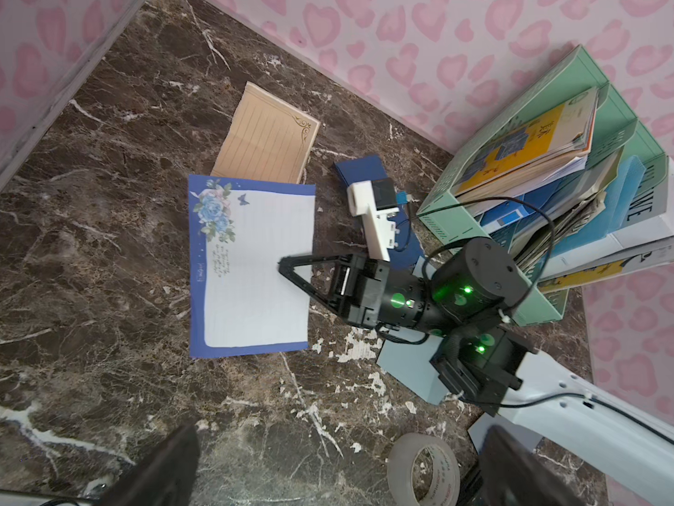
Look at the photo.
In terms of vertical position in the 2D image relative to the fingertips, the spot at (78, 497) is further down.
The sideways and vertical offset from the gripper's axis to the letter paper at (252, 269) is 9.0 centimeters left and 5.7 centimeters down.
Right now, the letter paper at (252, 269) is 24.6 centimeters from the gripper tips.
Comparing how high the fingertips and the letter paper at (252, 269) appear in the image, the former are lower.
